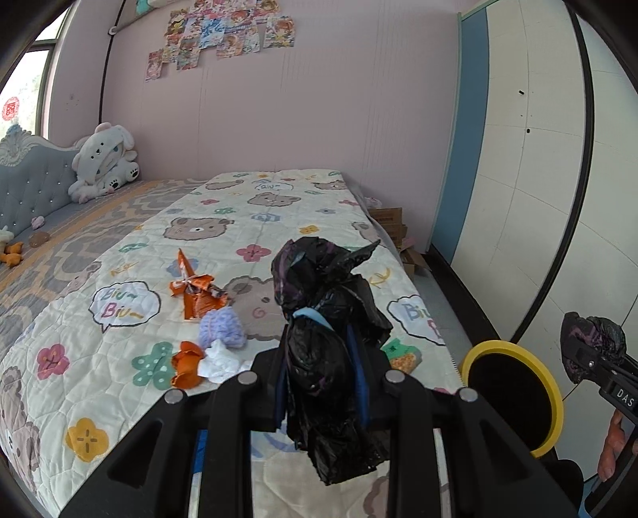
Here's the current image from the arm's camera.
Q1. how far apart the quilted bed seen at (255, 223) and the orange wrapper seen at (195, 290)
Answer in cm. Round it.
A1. 41 centimeters

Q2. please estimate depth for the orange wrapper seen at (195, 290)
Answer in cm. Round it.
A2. 38 centimeters

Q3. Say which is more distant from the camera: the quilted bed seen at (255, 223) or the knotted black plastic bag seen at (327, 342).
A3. the quilted bed

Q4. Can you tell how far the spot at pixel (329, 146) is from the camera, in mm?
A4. 1491 millimeters

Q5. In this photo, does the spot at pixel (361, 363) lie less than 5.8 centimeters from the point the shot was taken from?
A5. no

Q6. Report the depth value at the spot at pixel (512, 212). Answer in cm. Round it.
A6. 86 centimeters

